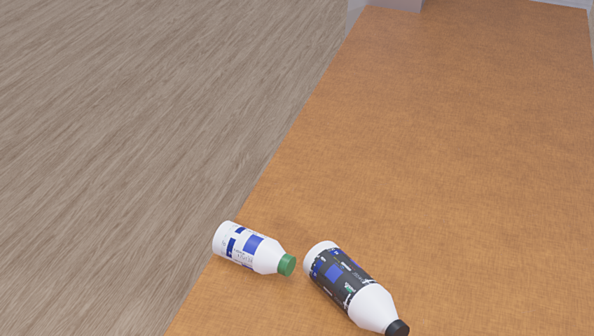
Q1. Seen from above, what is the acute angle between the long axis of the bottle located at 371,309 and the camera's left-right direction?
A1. 56°.

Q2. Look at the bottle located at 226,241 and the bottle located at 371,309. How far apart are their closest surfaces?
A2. 0.014 m.

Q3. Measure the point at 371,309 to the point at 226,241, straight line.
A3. 0.234 m.

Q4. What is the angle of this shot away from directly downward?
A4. 59°.

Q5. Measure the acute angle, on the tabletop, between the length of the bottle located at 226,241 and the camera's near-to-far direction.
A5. 62°.

